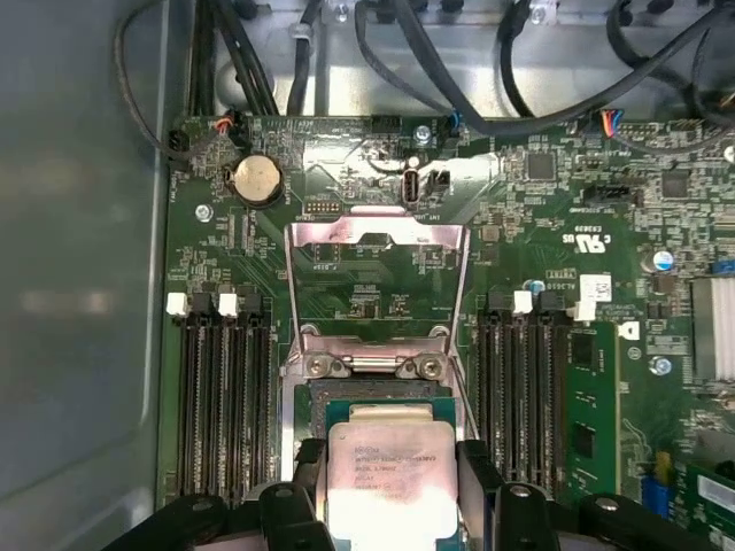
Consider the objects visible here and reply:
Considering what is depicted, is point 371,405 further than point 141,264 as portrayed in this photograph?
No

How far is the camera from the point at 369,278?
7.65 inches

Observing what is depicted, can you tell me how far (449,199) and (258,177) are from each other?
82mm

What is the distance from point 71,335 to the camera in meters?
0.14

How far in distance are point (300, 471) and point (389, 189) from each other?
11.9 centimetres

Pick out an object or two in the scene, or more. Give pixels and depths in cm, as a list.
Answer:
- cpu cover [332, 232]: 15.0 cm

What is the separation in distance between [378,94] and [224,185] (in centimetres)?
8.4

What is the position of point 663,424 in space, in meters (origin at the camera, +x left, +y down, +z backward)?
(-0.124, 0.060, -0.188)

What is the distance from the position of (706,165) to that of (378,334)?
16.1cm

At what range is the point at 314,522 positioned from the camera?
9.4 cm

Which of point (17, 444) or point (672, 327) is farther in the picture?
point (672, 327)

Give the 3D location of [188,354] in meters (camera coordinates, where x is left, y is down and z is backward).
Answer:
(0.073, 0.031, -0.190)

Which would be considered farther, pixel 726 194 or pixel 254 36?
pixel 254 36

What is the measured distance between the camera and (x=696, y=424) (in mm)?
188

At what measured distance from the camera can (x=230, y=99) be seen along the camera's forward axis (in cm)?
21.7

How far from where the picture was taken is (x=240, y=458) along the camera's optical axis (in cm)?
18.7

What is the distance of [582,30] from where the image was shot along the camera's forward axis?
0.22 metres

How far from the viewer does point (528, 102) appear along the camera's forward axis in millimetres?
212
